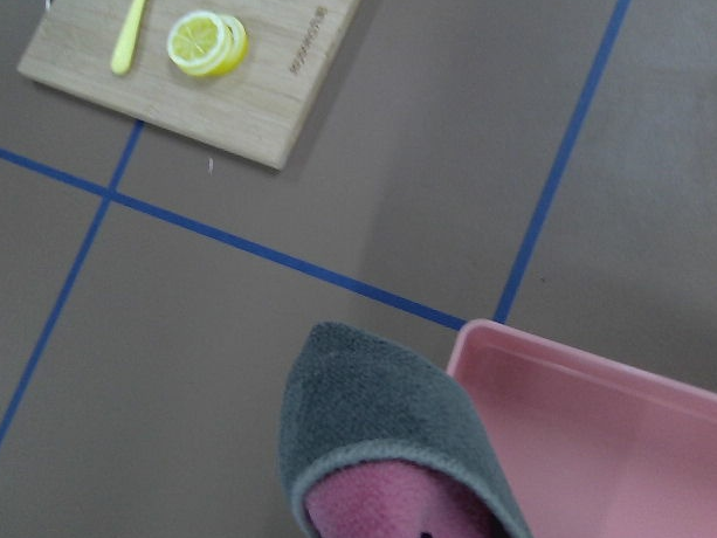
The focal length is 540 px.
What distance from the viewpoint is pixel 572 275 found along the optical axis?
418 mm

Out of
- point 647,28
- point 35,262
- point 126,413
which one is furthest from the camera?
point 35,262

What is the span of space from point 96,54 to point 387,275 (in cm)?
36.8

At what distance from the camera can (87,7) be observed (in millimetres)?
546

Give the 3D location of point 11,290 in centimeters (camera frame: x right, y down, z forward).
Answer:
(-34.3, 2.1, 53.3)

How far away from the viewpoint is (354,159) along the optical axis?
0.474 metres

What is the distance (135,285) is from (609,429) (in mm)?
418

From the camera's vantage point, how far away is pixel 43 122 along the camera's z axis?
1.823 ft

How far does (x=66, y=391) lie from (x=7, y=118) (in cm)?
29.6

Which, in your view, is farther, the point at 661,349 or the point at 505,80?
the point at 505,80

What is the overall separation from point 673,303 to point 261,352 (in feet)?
1.070

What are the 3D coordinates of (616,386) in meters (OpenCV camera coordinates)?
(0.189, 0.086, 0.396)

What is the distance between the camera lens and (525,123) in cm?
44.5

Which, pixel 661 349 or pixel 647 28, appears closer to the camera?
pixel 661 349

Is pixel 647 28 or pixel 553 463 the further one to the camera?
pixel 647 28

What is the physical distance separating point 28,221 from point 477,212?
1.442ft

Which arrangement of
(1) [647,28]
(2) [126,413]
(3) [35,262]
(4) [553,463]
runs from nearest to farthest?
1. (4) [553,463]
2. (1) [647,28]
3. (2) [126,413]
4. (3) [35,262]

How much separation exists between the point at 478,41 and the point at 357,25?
0.112m

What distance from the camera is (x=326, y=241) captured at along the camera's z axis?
46.8 centimetres

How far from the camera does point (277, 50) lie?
1.610 ft

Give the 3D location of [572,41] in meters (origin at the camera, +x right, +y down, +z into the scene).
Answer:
(0.177, -0.188, 0.447)

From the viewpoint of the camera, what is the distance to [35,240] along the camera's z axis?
535mm

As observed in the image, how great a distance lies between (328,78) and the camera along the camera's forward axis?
0.493 m
